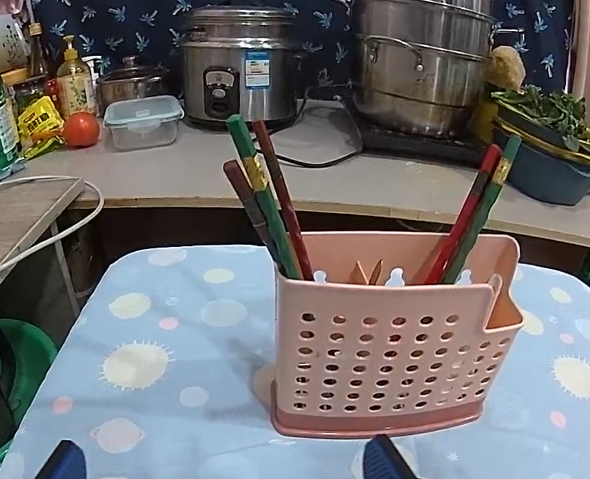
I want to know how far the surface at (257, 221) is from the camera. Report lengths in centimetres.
22.4 cm.
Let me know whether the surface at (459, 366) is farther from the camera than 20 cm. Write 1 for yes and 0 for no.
1
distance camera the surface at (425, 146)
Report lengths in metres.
0.785 m.
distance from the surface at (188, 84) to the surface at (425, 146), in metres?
0.477 m.
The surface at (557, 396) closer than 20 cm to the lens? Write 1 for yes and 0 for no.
0
